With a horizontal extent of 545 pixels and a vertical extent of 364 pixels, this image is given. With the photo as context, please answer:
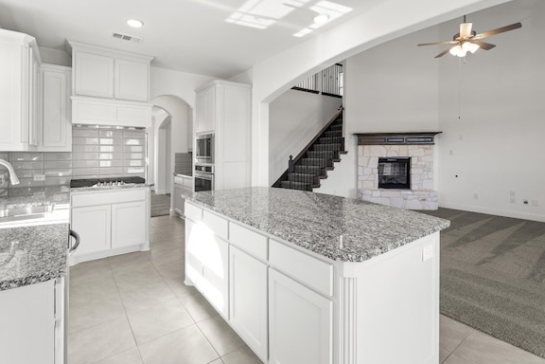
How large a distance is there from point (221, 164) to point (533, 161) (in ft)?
19.5

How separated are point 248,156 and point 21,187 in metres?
3.06

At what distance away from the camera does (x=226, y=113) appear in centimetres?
467

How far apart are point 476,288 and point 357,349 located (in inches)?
91.2

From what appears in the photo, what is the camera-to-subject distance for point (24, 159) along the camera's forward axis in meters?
3.60

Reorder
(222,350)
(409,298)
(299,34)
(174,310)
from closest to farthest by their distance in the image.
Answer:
(409,298) → (222,350) → (174,310) → (299,34)

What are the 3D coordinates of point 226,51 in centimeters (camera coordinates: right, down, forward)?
(-65, -185, 409)

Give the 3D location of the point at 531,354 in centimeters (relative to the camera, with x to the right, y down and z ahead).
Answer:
(172, 114, 198)

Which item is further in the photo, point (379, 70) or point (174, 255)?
point (379, 70)

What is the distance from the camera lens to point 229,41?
3.73 meters

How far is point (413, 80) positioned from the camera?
6.93 m

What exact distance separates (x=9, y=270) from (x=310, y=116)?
742 cm

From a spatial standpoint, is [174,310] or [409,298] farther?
[174,310]

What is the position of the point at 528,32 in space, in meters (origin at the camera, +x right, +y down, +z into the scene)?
(4.91, -2.86, 5.62)

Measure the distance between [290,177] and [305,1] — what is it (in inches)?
179

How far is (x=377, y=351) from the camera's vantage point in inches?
54.2

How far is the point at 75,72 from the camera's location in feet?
11.8

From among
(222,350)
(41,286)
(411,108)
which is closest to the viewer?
(41,286)

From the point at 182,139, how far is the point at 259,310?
6.75m

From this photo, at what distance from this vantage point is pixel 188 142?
7863 mm

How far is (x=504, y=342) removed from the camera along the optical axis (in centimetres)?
210

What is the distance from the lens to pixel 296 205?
2294 millimetres

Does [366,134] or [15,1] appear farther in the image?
[366,134]
